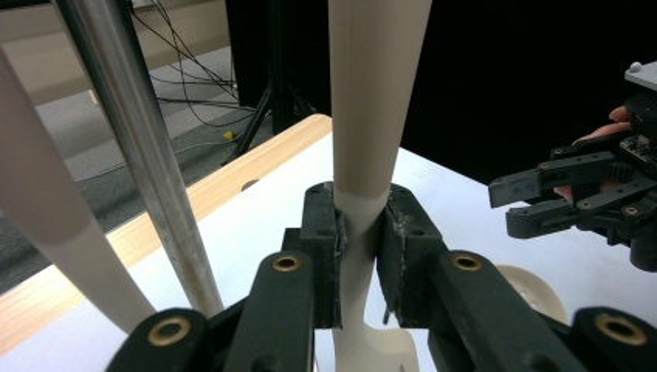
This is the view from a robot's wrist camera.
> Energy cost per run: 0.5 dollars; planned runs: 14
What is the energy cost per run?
0.5 dollars
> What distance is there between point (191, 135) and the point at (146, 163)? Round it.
163 centimeters or so.
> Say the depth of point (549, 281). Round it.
It's roughly 40 centimeters from the lens.
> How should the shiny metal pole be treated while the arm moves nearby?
Avoid bumping it.
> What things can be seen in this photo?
There are black gripper jaws, long pale handles, a shiny metal pole, a white-topped table with a wooden edge, cables on the floor and another black gripper with part of a hand.
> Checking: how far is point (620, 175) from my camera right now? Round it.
24 centimeters or so.
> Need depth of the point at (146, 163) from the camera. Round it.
Its depth is about 13 centimeters.
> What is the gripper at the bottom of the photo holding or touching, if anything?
Its two black jaws are closed around a long, smooth, pale object.
